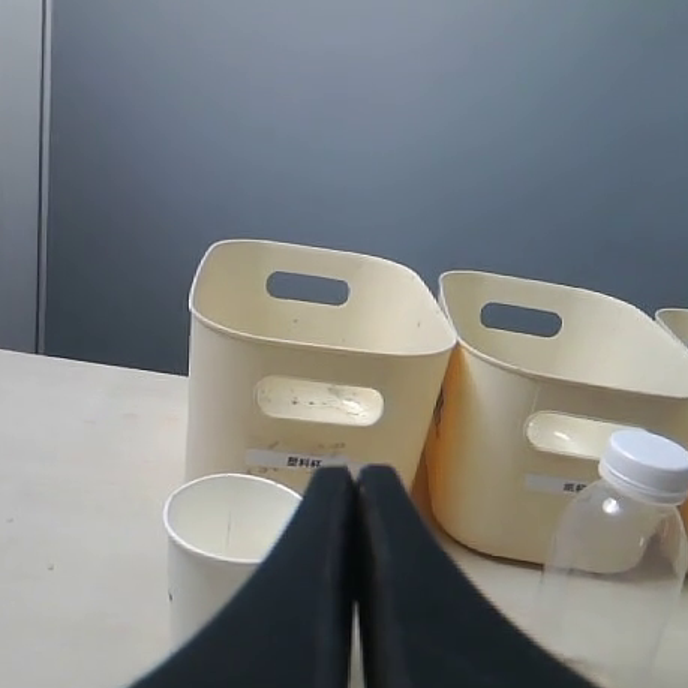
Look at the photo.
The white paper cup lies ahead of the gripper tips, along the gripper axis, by 0.218 m.
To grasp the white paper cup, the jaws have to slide left.
